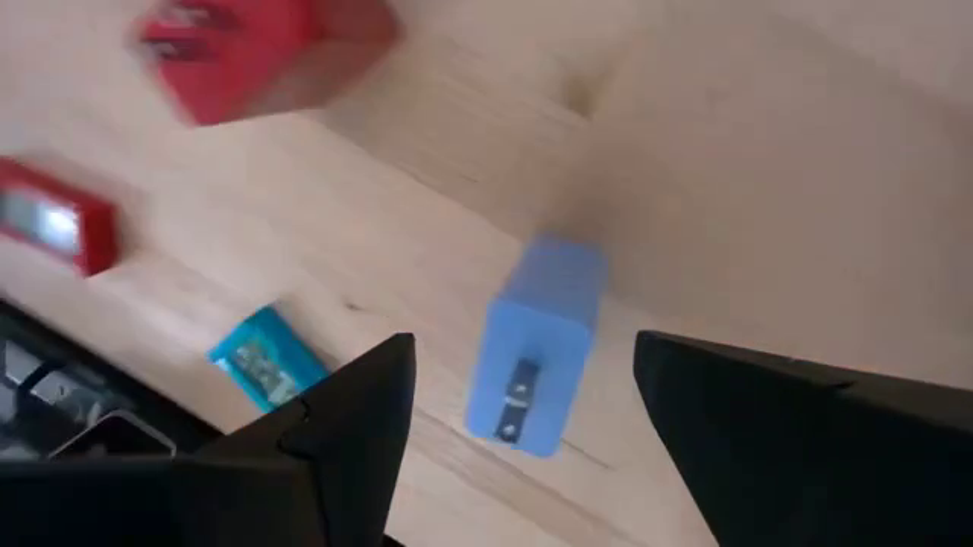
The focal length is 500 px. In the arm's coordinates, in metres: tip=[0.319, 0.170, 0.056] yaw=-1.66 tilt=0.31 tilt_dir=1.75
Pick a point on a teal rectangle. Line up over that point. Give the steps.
Teal rectangle: at (268, 357)
Going straight down, the gripper lands at: (546, 323)
Error right in the image ≈ -0.128 m
Error up in the image ≈ -0.063 m
Image right, in the arm's axes = (cos(yaw), sin(yaw)) = (cos(-1.66), sin(-1.66)) = (-0.089, -0.996)
Image up, in the arm's axes = (-sin(yaw), cos(yaw)) = (0.996, -0.089)
Move = error right * image right + error up * image up = -0.128 * (-0.089, -0.996) + (-0.063) * (0.996, -0.089) = (-0.051, 0.133) m
New position = tip + move = (0.319, 0.170) + (-0.051, 0.133) = (0.268, 0.303) m
Length of the move = sqrt((-0.051)^2 + 0.133^2) = 0.142 m
Lined up already (within 0.02 m)? 0.142 >= 0.02, so no
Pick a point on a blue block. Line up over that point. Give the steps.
Blue block: at (531, 365)
Going straight down, the gripper lands at: (546, 323)
Error right in the image ≈ -0.003 m
Error up in the image ≈ -0.012 m
Image right, in the arm's axes = (cos(yaw), sin(yaw)) = (cos(-1.66), sin(-1.66)) = (-0.089, -0.996)
Image up, in the arm's axes = (-sin(yaw), cos(yaw)) = (0.996, -0.089)
Move = error right * image right + error up * image up = -0.003 * (-0.089, -0.996) + (-0.012) * (0.996, -0.089) = (-0.012, 0.004) m
New position = tip + move = (0.319, 0.170) + (-0.012, 0.004) = (0.307, 0.174) m
Length of the move = sqrt((-0.012)^2 + 0.004^2) = 0.013 m
Lined up already (within 0.02 m)? 0.013 < 0.02, so yes
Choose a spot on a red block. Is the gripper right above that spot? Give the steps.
Red block: at (250, 55)
Going straight down, the gripper lands at: (546, 323)
Error right in the image ≈ -0.075 m
Error up in the image ≈ 0.061 m
Image right, in the arm's axes = (cos(yaw), sin(yaw)) = (cos(-1.66), sin(-1.66)) = (-0.089, -0.996)
Image up, in the arm's axes = (-sin(yaw), cos(yaw)) = (0.996, -0.089)
Move = error right * image right + error up * image up = -0.075 * (-0.089, -0.996) + 0.061 * (0.996, -0.089) = (0.067, 0.069) m
New position = tip + move = (0.319, 0.170) + (0.067, 0.069) = (0.386, 0.239) m
Length of the move = sqrt(0.067^2 + 0.069^2) = 0.096 m
Lined up (within 0.02 m)? 0.096 >= 0.02, so no
